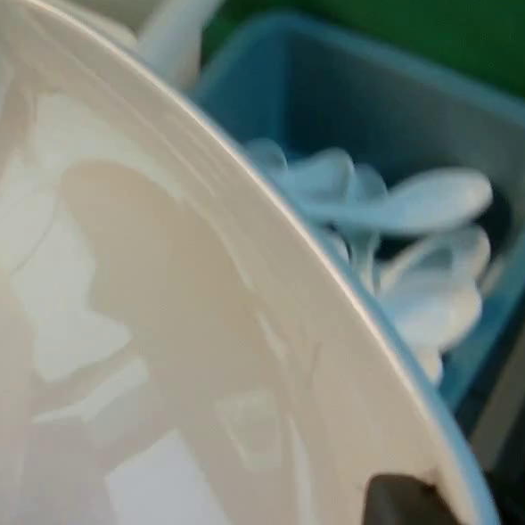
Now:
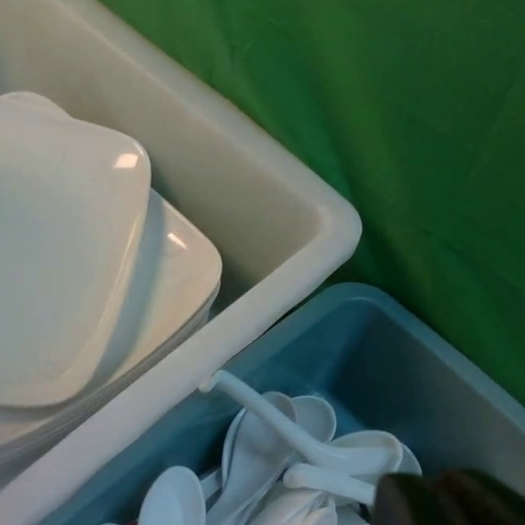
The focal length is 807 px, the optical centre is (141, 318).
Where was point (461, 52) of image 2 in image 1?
out of view
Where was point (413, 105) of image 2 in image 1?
out of view
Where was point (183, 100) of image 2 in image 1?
out of view
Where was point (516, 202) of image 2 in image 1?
out of view
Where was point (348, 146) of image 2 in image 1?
out of view
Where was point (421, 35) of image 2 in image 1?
out of view
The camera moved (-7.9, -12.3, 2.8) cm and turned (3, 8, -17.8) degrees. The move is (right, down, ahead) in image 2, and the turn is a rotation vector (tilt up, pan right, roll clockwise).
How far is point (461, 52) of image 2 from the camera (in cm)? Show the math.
Same point in image 1: out of view, so can't triangulate
Depth by eye: about 39.0 cm
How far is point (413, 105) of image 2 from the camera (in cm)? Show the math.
Same point in image 1: out of view, so can't triangulate
Depth by eye: about 42.7 cm
